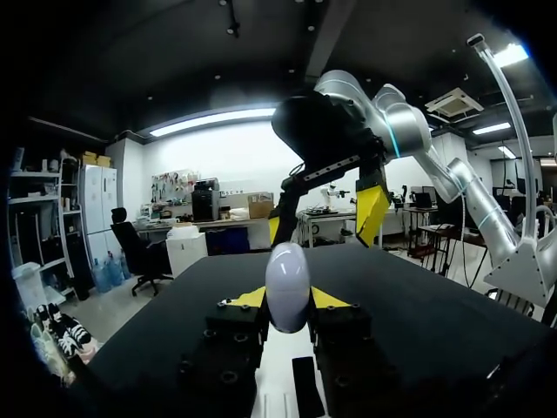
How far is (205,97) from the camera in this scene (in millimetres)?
2481

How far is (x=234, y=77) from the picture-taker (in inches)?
90.08

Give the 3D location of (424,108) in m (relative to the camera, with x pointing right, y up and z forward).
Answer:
(2.822, 2.359, 2.592)

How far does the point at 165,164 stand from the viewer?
2.901 metres

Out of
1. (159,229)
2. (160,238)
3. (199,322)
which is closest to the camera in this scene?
(199,322)

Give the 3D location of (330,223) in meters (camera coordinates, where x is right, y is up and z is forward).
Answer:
(0.693, -0.070, 3.232)

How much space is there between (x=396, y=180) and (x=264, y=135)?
2.746m

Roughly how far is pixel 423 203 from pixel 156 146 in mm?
5065

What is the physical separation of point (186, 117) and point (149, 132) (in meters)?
0.817

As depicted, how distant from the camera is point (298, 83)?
8.520ft

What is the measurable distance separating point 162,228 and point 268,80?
300.4cm

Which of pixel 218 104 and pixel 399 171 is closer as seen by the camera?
pixel 218 104

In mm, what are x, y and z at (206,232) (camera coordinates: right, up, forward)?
(-1310, -196, 2631)

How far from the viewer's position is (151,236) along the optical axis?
286.2 centimetres

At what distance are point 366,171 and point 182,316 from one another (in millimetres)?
379

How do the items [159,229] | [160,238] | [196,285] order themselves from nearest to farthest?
[196,285] < [159,229] < [160,238]

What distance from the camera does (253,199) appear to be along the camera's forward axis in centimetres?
248.1

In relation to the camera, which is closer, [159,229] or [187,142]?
[159,229]

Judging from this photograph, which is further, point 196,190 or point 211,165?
point 211,165

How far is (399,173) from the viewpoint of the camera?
326.7 centimetres

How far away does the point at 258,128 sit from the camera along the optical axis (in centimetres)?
305.2

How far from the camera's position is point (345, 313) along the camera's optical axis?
0.078 m

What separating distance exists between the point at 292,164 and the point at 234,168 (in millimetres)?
1030
